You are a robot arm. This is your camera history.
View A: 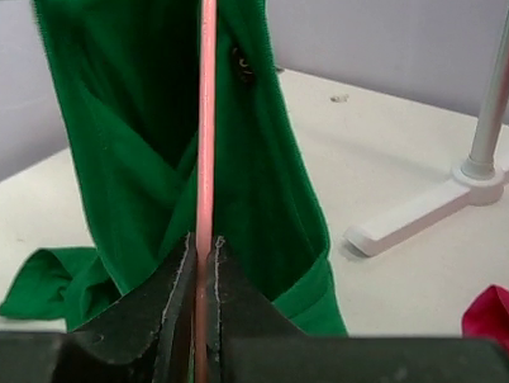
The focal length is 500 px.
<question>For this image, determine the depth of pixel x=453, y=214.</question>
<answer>about 563 millimeters</answer>
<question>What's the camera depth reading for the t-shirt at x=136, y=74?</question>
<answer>about 204 millimeters</answer>
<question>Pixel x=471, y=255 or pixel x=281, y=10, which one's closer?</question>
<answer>pixel x=471, y=255</answer>
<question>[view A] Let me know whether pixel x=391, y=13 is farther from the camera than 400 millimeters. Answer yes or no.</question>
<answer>yes</answer>
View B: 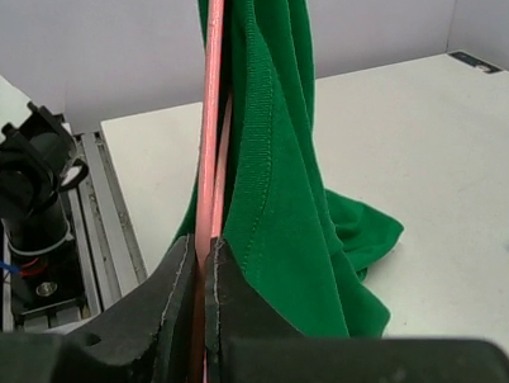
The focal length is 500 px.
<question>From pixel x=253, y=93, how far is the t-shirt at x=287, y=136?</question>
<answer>about 23 millimeters</answer>
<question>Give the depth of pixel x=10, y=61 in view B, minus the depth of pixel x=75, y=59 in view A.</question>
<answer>536 millimeters</answer>
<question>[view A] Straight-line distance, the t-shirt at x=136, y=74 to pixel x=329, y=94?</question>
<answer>about 666 millimeters</answer>
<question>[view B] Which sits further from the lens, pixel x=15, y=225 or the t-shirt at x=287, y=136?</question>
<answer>pixel x=15, y=225</answer>
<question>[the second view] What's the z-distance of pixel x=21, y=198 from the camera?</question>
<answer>about 449 millimeters</answer>
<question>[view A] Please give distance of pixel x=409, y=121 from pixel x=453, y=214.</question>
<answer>about 218 millimeters</answer>
